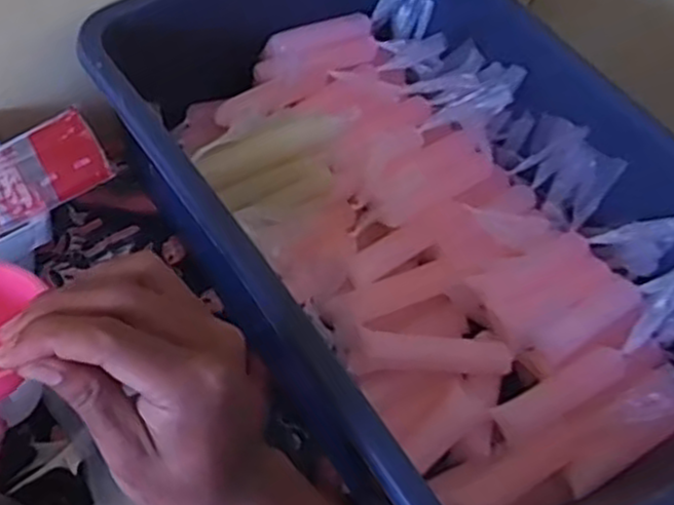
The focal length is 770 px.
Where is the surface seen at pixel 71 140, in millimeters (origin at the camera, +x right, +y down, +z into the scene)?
(-182, -78, 508)

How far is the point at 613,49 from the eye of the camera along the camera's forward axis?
113.4 centimetres

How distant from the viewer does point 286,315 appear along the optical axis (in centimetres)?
46.3

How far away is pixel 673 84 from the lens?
1.131m

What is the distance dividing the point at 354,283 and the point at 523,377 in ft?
0.474

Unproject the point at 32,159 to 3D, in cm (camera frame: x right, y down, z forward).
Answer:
(-21.1, -6.5, 50.8)

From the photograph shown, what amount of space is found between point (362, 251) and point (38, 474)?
0.967ft

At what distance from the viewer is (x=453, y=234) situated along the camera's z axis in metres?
0.649

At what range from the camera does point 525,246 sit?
650 mm

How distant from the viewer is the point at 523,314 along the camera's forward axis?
61.1 cm

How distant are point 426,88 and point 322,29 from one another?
0.353 ft

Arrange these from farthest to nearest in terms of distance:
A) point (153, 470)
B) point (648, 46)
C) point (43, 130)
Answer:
1. point (648, 46)
2. point (43, 130)
3. point (153, 470)

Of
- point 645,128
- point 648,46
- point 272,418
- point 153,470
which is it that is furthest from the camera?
point 648,46

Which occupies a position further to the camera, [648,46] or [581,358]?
[648,46]

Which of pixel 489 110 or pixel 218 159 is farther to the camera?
pixel 489 110

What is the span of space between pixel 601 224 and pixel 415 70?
0.664 feet

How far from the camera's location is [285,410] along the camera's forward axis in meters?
0.570

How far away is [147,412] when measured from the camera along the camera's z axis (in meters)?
0.319

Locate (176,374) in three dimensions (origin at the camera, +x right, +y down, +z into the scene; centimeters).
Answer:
(-6.5, 4.9, 30.7)

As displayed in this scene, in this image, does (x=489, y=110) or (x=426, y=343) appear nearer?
(x=426, y=343)

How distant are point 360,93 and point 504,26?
0.422 feet

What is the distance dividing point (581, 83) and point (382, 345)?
0.261 m

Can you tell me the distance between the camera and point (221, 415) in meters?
0.315
